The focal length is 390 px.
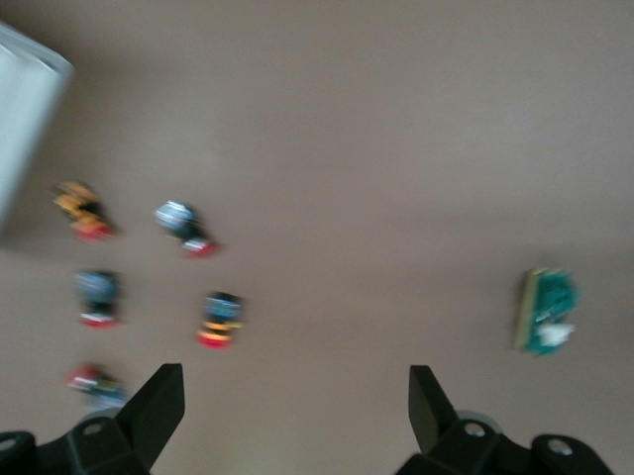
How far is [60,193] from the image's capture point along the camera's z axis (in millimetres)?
502

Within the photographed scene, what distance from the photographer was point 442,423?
0.371ft

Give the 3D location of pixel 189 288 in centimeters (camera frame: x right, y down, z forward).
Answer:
(-19.0, 6.8, 56.0)

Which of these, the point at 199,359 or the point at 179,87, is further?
the point at 199,359

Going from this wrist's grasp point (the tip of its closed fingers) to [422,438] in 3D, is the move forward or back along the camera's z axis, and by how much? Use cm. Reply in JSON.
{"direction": "back", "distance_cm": 3.6}

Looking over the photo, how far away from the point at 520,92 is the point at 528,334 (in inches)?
13.62

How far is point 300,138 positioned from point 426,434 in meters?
0.46

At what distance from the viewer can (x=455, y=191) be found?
546 millimetres

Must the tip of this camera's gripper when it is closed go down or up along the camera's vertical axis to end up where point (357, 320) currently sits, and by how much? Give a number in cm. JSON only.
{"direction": "down", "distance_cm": 5.5}

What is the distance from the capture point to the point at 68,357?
0.57 meters

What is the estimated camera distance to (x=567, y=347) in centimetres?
59.3

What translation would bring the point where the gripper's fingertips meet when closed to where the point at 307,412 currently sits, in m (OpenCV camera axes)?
(-0.009, 0.205, 0.434)

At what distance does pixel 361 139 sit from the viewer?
52.9 centimetres

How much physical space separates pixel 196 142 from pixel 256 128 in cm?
8.4

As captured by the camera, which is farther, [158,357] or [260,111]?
[158,357]

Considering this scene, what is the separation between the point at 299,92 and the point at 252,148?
10.0 centimetres

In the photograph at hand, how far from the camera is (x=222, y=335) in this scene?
0.55 meters

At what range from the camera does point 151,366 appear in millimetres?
579

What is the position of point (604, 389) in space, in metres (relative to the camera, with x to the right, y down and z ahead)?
(0.454, 0.236, 0.607)

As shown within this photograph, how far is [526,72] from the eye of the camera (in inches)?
20.48

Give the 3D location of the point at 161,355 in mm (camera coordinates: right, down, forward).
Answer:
(-239, 172, 576)

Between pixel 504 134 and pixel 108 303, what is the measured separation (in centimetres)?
61.0

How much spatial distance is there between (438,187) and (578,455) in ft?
1.58

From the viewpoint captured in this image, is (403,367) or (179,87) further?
(403,367)

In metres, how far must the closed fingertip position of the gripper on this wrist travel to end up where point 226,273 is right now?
0.41
